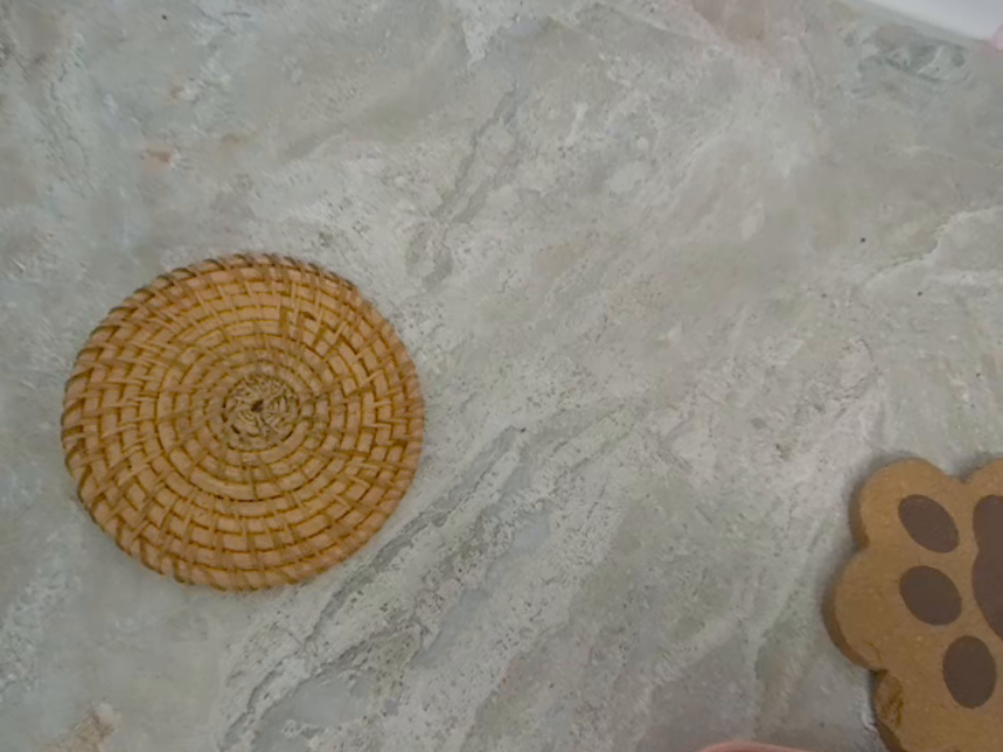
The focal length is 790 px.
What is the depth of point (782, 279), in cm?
31.8
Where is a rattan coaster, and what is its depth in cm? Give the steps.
Pixel: (243, 422)
Endpoints: (152, 283), (332, 563)
Size in the image = sqrt((332 - 152)**2 + (563 - 283)**2) = 333 px
Real size ~ 10.3 cm
Distance = focal length * real size / size in the image = 790 * 10.3 / 333 = 24.4 cm
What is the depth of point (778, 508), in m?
0.28
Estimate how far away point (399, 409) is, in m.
0.26
